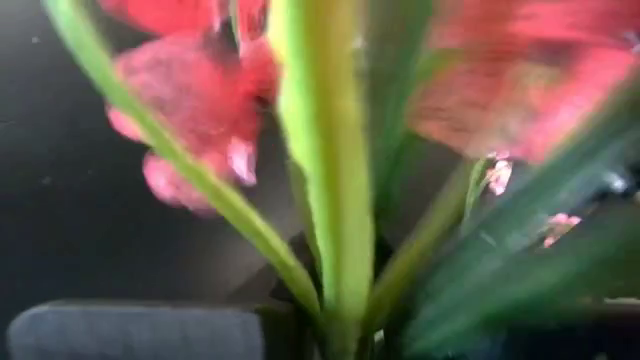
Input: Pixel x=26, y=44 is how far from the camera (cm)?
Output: Close to 25.6 centimeters.
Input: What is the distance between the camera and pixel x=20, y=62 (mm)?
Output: About 250 millimeters from the camera.
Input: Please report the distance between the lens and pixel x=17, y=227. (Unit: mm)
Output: About 215 millimeters.
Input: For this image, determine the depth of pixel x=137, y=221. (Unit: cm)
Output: It's roughly 24.2 centimeters from the lens.
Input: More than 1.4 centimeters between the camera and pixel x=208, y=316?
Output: Yes.
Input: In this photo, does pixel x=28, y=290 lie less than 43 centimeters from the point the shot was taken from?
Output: Yes.
